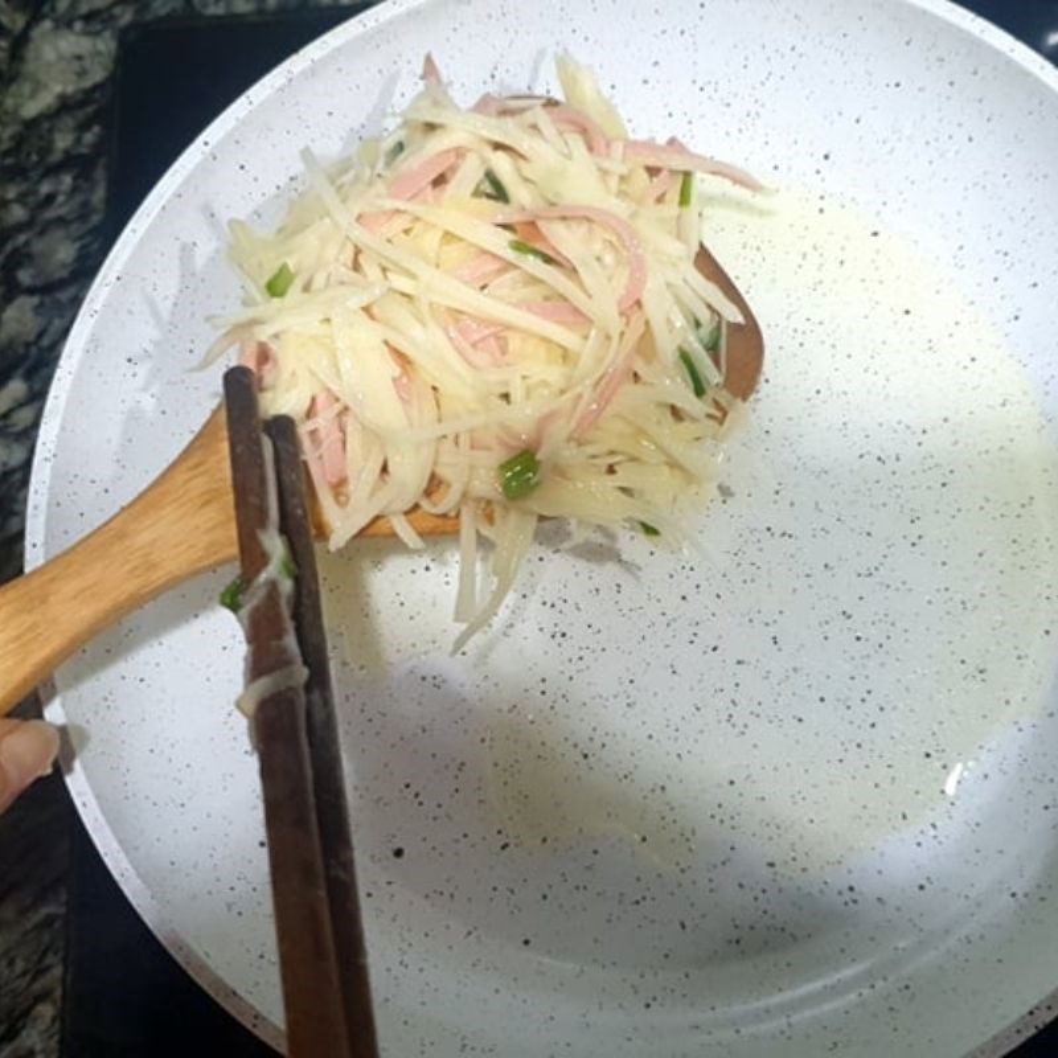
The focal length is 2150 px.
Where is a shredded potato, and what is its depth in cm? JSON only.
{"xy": [495, 328], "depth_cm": 47.1}
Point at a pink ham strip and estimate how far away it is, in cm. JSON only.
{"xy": [609, 222], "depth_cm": 46.9}
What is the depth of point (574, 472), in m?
0.48
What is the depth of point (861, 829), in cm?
48.0
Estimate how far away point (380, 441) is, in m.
0.47
